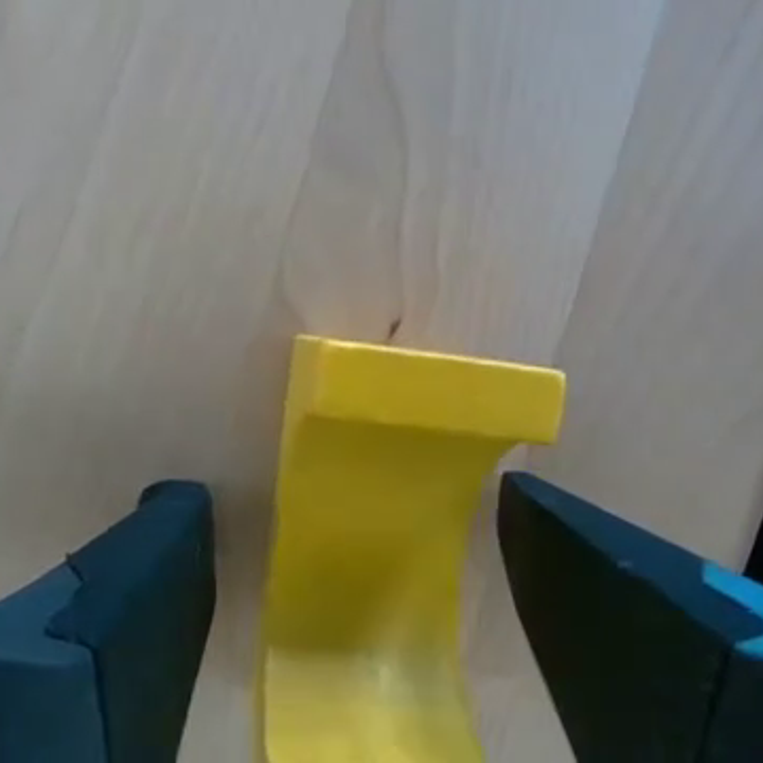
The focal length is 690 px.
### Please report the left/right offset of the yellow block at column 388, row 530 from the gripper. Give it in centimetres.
Right by 0.5 centimeters

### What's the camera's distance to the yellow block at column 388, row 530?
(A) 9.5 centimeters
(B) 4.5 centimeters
A

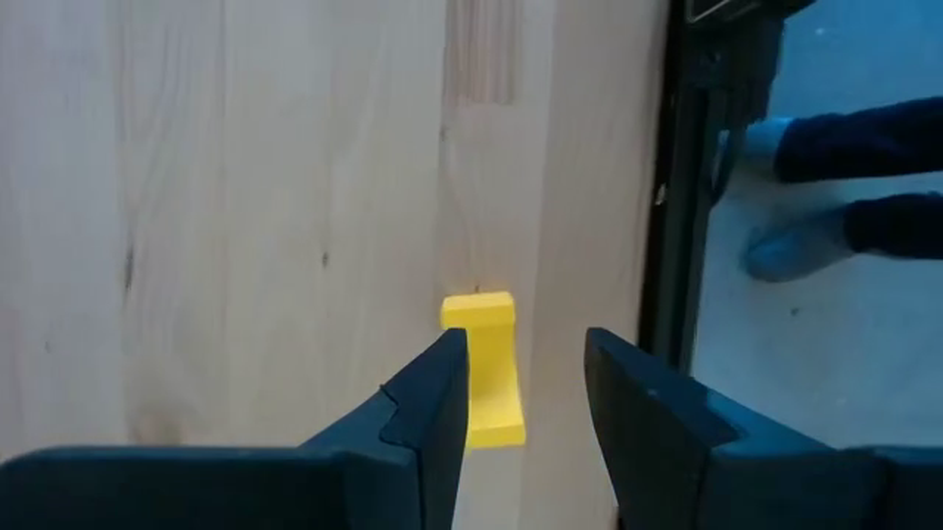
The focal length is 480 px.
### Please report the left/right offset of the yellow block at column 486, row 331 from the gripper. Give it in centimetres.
Left by 0.6 centimeters

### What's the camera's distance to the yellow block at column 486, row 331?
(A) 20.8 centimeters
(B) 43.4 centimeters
A

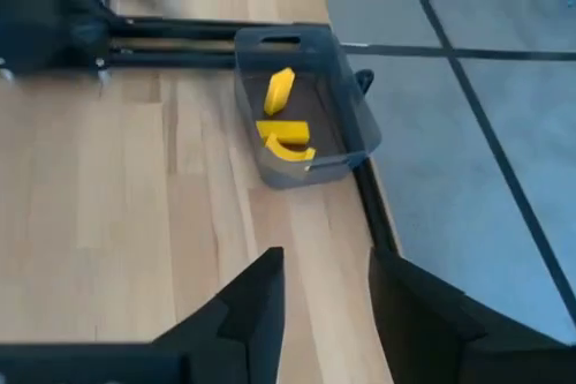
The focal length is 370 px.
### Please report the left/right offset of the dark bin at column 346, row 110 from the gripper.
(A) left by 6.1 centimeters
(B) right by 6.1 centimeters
B

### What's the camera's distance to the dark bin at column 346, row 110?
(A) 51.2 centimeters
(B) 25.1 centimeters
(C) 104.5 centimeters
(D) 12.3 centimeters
A

